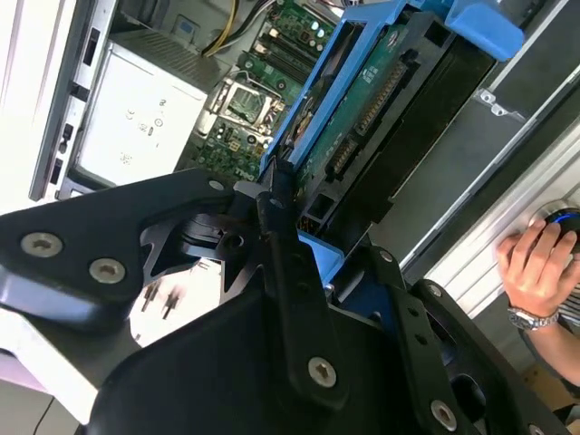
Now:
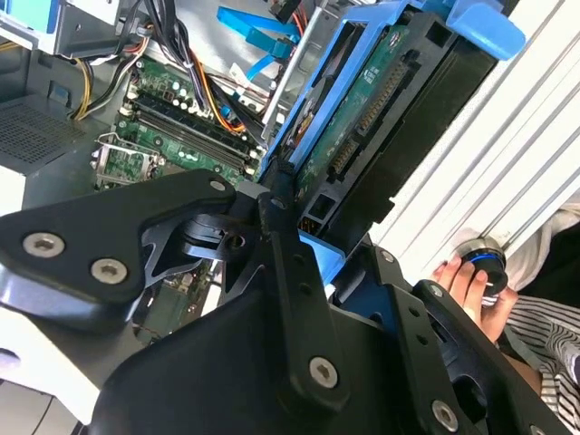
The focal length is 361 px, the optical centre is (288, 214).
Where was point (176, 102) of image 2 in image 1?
[312, 43]
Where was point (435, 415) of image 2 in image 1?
on the gripper
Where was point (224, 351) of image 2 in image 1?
on the gripper
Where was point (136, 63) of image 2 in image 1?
[276, 1]
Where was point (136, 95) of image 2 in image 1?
[276, 33]
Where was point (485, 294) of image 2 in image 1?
[571, 251]
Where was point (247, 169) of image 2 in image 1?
hidden
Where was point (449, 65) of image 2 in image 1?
moved
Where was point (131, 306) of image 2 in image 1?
on the gripper
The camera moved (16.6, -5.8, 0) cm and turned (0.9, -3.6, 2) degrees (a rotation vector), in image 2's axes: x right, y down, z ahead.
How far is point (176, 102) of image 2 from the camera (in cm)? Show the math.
In image 1: (312, 43)
Lens distortion: small
Corrected for the turn = (312, 43) rotated by (-0.9, 3.6, -2) degrees = (329, 48)
Disparity in x = 329 − 176 = 153 px
Pixels from centre = 329 − 288 = 41 px
Depth = (focal length × move right − pixels from centre × move ahead) ÷ disparity = (361 × 16.6 − 41 × 0) ÷ 153 = (5992.6 − 0) ÷ 153 = 5992.6 ÷ 153 = 39.2 cm
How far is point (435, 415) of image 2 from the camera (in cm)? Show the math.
In image 1: it moves with the camera, so can't triangulate
Depth ≈ 6.9 cm
